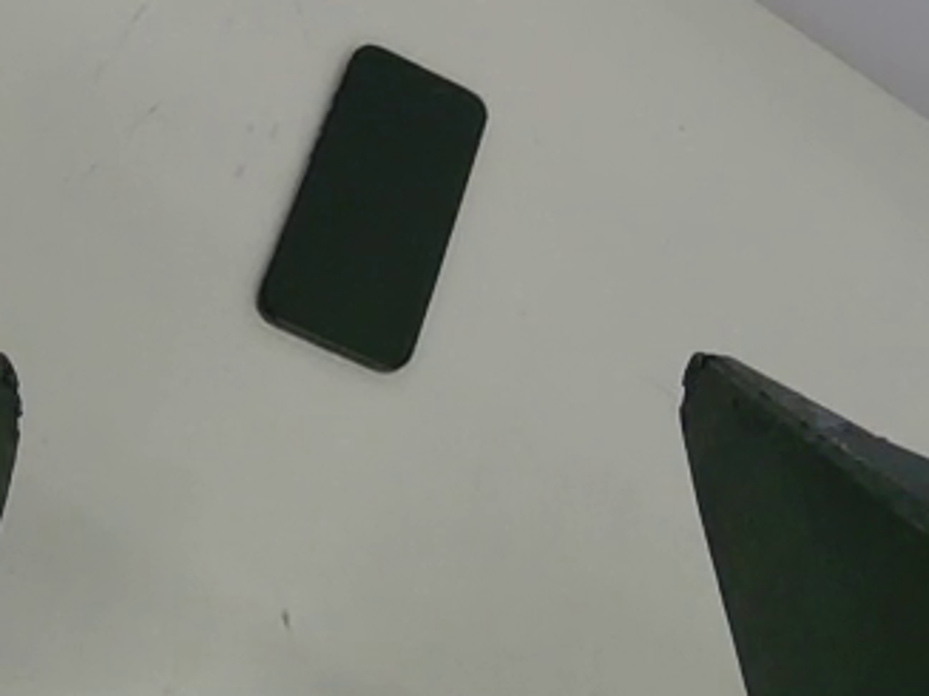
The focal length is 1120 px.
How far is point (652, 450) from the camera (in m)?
0.51
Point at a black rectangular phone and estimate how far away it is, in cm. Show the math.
Position in the image: (359, 259)
Edge pixels: (301, 179), (450, 235)
Apparent size = √((450 − 301)² + (235 − 179)²) = 159 px
Physical size ≈ 7.2 cm
Depth = focal length × physical size / apparent size = 1120 × 7.2 / 159 = 50.7 cm
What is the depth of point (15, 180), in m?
0.45
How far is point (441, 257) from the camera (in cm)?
50.0
